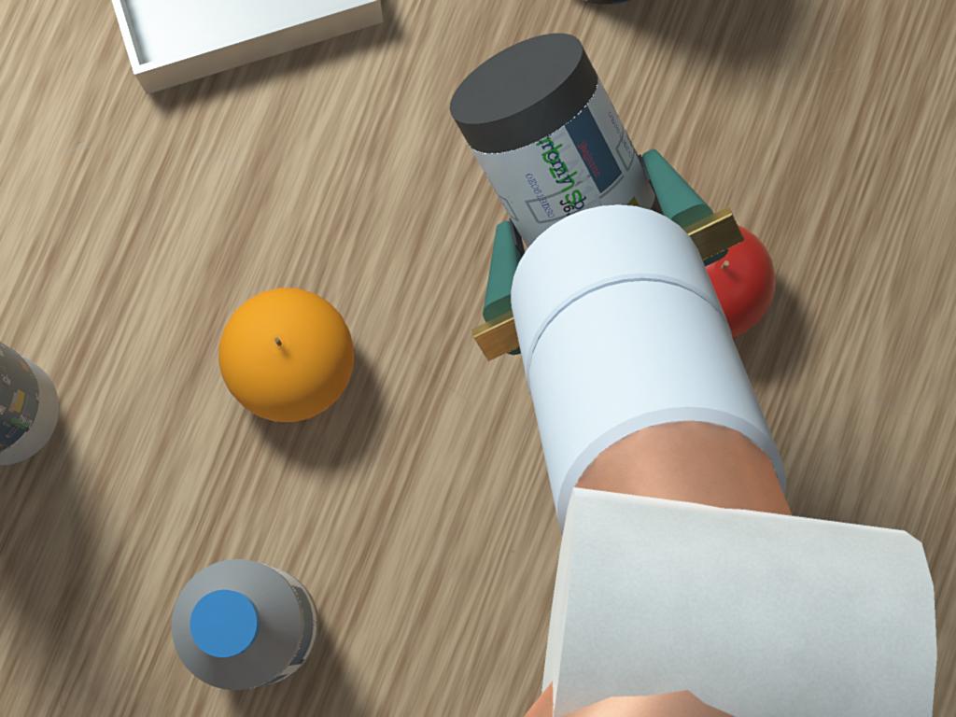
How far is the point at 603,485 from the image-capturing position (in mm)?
486

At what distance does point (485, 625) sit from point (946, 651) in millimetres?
243

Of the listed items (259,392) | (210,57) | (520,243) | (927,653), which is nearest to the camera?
(927,653)

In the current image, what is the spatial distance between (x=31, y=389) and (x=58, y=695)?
0.16 metres

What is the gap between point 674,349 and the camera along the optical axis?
1.703 ft

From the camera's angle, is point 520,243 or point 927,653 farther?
point 520,243

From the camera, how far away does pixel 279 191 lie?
35.08 inches

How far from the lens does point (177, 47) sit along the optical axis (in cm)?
90.2

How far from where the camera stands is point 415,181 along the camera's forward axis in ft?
2.93

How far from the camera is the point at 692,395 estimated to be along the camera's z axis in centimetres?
49.8

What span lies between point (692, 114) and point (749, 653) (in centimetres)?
53.4

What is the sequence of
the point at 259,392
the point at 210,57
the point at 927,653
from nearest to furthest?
the point at 927,653
the point at 259,392
the point at 210,57

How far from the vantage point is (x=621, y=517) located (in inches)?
17.14

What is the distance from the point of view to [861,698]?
410 mm

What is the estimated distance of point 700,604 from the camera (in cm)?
41.6

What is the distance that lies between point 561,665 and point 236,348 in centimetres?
43.8

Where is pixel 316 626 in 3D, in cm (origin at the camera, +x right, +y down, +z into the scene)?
(-8.4, 14.0, 83.9)

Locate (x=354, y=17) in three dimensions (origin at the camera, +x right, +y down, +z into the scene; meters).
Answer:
(-0.068, -0.188, 0.888)

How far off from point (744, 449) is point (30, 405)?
44.9cm

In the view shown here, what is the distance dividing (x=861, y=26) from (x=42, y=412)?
0.50m

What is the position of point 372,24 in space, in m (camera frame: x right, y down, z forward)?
(-0.059, -0.188, 0.907)
